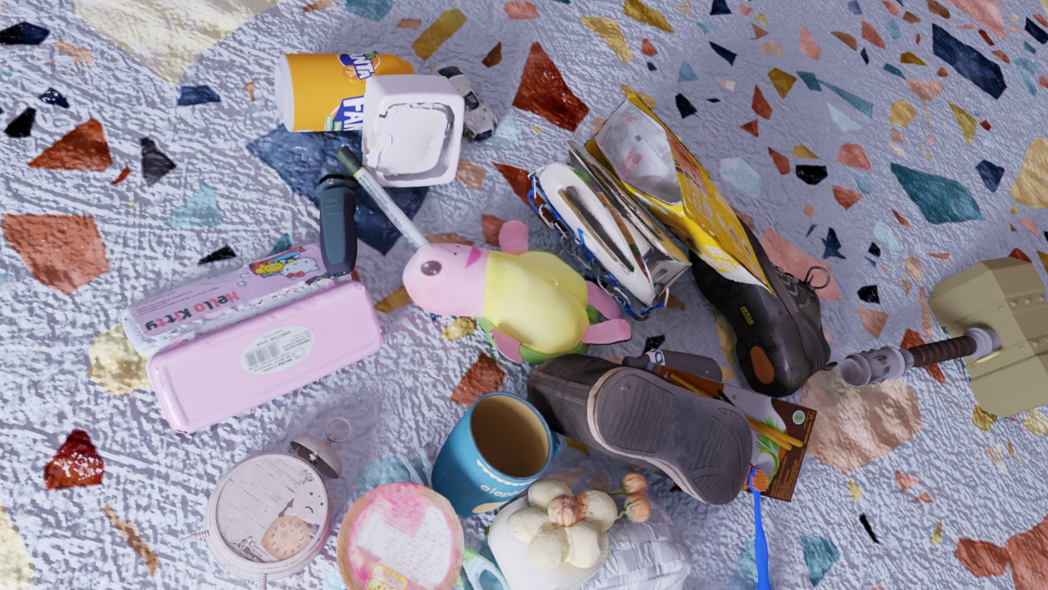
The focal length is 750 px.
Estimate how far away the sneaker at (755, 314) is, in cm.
88.2
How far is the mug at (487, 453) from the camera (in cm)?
67.5
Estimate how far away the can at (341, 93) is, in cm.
80.5
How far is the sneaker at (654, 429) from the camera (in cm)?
70.6
